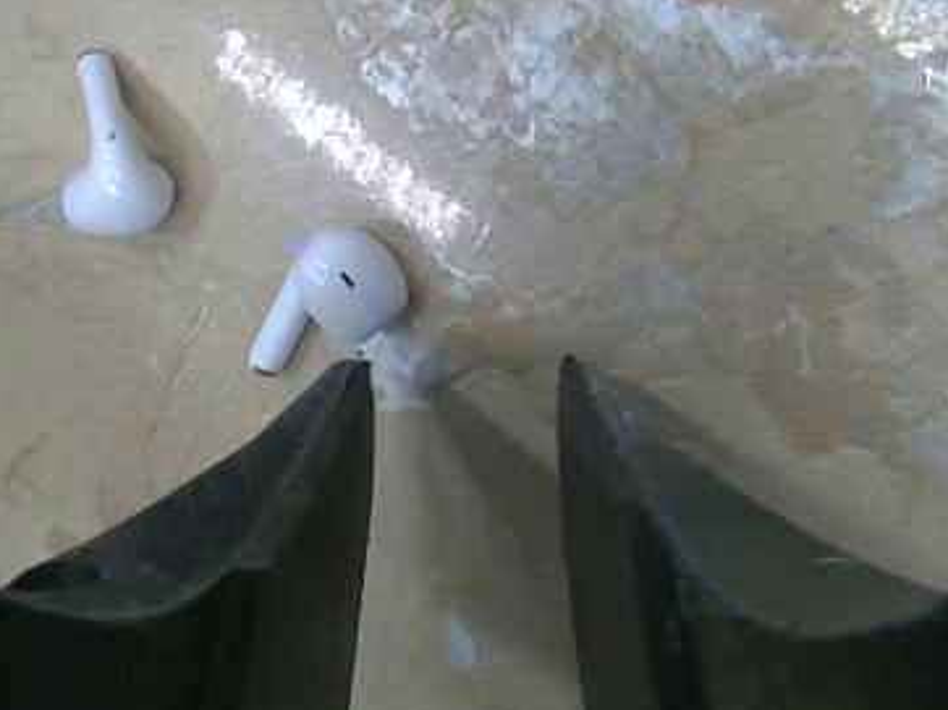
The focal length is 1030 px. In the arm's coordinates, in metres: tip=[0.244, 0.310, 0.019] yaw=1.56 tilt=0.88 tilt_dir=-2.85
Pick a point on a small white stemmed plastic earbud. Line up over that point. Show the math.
Small white stemmed plastic earbud: pixel (121, 192)
Going straight down, the gripper lands at: (484, 373)
Error right in the picture ≈ -0.057 m
Error up in the picture ≈ 0.028 m
Picture right, in the arm's axes = (cos(yaw), sin(yaw)) = (cos(1.56), sin(1.56)) = (0.011, 1.000)
Picture up, in the arm's axes = (-sin(yaw), cos(yaw)) = (-1.000, 0.011)
Move = error right * picture right + error up * picture up = -0.057 * (0.011, 1.000) + 0.028 * (-1.000, 0.011) = (-0.029, -0.057) m
Goal = tip + move = (0.244, 0.310) + (-0.029, -0.057) = (0.215, 0.253) m
Length of the move = sqrt((-0.029)^2 + (-0.057)^2) = 0.064 m
Already lined up (within 0.02 m)? 0.064 >= 0.02, so no
